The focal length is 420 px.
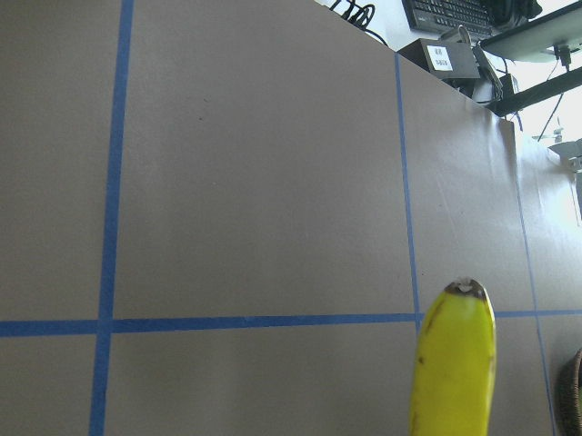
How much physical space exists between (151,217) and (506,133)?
2.619 feet

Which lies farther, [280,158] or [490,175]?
[490,175]

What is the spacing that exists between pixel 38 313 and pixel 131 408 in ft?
0.308

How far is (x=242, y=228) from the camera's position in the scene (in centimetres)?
39.7

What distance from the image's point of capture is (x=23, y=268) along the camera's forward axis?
0.277 meters

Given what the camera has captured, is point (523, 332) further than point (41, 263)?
Yes

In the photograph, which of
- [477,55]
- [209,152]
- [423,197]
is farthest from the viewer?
[477,55]

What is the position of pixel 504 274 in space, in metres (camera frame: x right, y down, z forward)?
(0.376, 0.097, 0.743)

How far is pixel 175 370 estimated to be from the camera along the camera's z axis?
330 millimetres

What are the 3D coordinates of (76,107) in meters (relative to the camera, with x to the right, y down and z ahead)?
(-0.162, -0.085, 0.319)

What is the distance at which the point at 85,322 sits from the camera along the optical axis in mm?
295

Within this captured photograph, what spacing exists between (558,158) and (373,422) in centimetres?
93.7

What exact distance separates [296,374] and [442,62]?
0.694m

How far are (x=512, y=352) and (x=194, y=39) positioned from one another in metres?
0.682

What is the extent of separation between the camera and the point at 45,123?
30.3 cm

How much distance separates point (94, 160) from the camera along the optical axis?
32.0cm

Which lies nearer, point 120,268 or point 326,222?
point 120,268

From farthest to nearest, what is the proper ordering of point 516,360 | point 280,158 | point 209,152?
point 516,360
point 280,158
point 209,152

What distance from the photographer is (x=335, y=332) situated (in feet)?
1.478

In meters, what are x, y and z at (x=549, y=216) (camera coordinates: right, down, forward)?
(0.584, -0.007, 0.951)

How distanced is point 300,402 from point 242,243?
16.2 centimetres

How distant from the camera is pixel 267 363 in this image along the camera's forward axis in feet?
1.270

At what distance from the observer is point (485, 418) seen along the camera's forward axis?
196 mm
